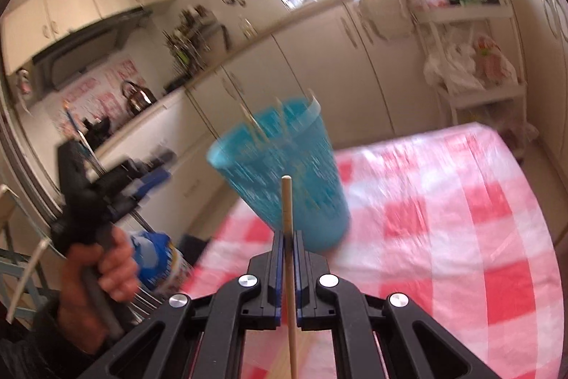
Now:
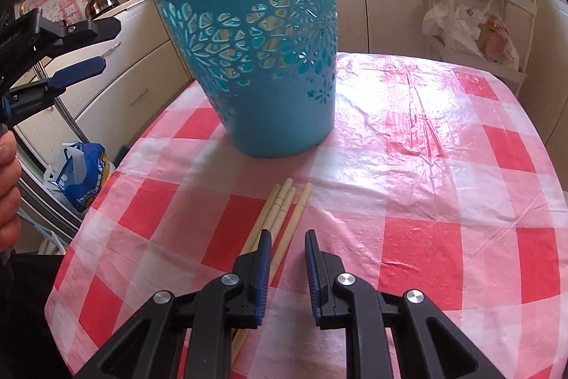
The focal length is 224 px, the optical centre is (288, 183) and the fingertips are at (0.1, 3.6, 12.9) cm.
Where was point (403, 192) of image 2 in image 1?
[392, 266]
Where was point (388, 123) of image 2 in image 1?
[386, 215]
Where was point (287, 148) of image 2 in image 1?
[317, 246]
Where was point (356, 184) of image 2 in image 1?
[362, 265]
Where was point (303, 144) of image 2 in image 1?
[327, 243]
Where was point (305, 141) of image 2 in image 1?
[328, 241]
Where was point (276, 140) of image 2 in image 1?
[308, 242]
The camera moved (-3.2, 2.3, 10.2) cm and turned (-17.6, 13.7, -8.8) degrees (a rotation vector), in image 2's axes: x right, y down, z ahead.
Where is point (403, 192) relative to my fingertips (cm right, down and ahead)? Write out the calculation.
Match in image 1: (392, 266)
Lens distortion: noticeable, but triangulation still works here
Without the rotation = (392, 266) rotated by (17.6, -13.7, 8.8) degrees = (321, 200)
Shift in x = 321 - 403 = -82 px
Pixels from centre = 321 - 288 = 33 px
Depth = (focal length * move right - pixels from centre * move ahead) / shift = (224 * (-3.2) - 33 * 10.2) / (-82) = (-716.8 - 336.6) / (-82) = -1053.4 / (-82) = 12.8 cm
Right of the camera ≈ 7.3 cm
Down from the camera ≈ 0.6 cm
Offset = (right, down, depth) - fingertips = (7.3, 0.6, 12.8) - (0.1, 3.6, 12.9) = (7.2, -3.0, -0.1) cm
Would the fingertips close on that exact spot? no
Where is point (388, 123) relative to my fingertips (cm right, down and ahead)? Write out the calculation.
Match in image 1: (386, 215)
Lens distortion: noticeable, but triangulation still works here
Without the rotation = (386, 215) rotated by (17.6, -13.7, 8.8) degrees = (326, 155)
Shift in x = 326 - 388 = -62 px
Pixels from centre = 326 - 288 = 38 px
Depth = (focal length * move right - pixels from centre * move ahead) / shift = (224 * (-3.2) - 38 * 10.2) / (-62) = (-716.8 - 387.6) / (-62) = -1104.4 / (-62) = 17.8 cm
Right of the camera ≈ 8.7 cm
Down from the camera ≈ -5.3 cm
Offset = (right, down, depth) - fingertips = (8.7, -5.3, 17.8) - (0.1, 3.6, 12.9) = (8.6, -8.9, 4.9) cm
Would the fingertips close on that exact spot? no
